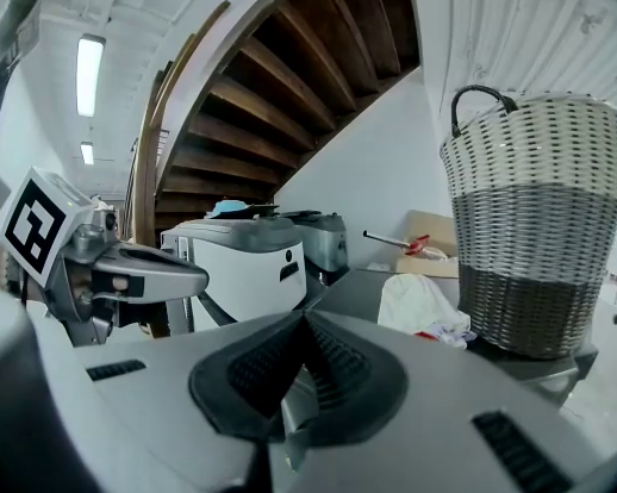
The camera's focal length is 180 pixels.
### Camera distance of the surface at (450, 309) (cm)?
about 33.3 cm

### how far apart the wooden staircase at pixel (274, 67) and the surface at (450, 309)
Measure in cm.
about 134.8 cm

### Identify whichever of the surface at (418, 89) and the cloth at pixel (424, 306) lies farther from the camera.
the surface at (418, 89)

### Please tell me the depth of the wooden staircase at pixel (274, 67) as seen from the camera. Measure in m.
about 0.726 m

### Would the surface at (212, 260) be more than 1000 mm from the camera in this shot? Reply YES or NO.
NO

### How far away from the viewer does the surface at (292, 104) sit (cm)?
about 107.9 cm

